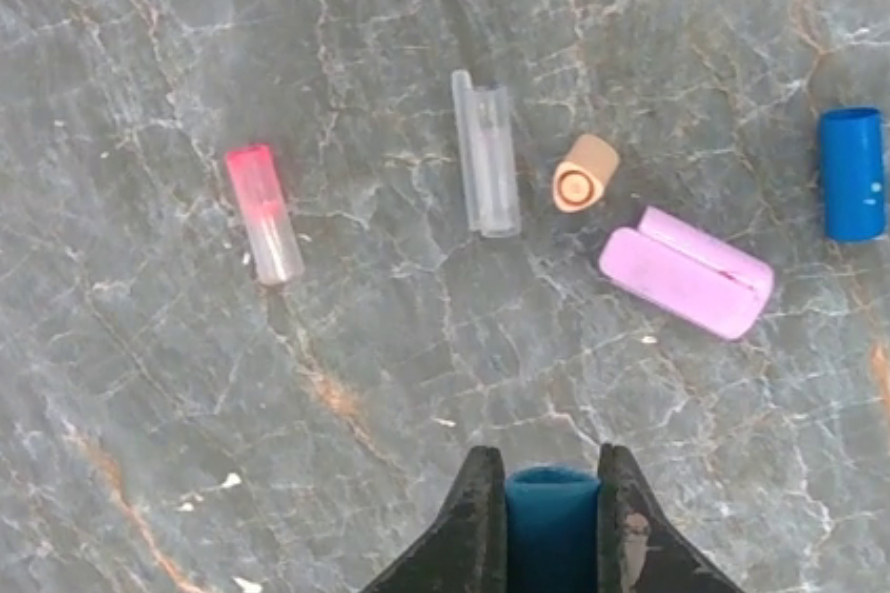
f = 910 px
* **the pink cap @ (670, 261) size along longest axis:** 4 centimeters
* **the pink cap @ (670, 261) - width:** 2 centimeters
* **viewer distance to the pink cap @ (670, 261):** 24 centimeters
